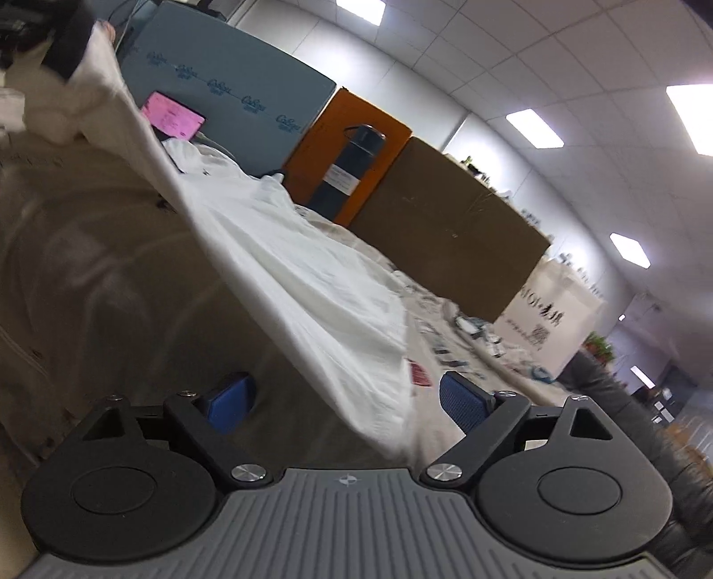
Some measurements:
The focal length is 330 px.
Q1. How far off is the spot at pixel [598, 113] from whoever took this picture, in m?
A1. 1.791

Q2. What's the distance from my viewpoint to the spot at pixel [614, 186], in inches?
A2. 99.0

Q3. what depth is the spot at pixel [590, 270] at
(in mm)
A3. 4158

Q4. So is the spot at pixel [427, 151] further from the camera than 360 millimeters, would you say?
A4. Yes.

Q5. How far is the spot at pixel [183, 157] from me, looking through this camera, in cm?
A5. 37.7

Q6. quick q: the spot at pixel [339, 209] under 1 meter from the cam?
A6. Yes.

